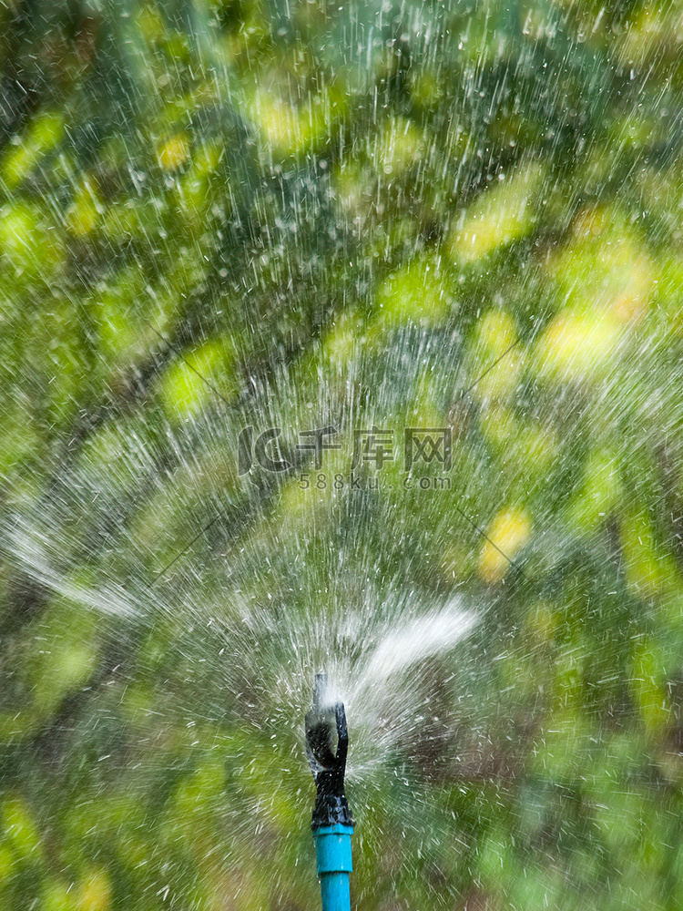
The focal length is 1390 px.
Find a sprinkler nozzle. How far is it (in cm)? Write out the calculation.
Location: (327, 756)
Opposite edges: (321, 674), (332, 823)
Size in pixels = sqrt((332 - 321)^2 + (823 - 674)^2) = 149 px
True size: about 7.3 cm
Depth = focal length * true size / size in pixels = 1390 * 7.3 / 149 = 68.1 cm
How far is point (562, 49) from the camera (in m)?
0.89
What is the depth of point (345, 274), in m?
0.89
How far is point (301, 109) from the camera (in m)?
0.86
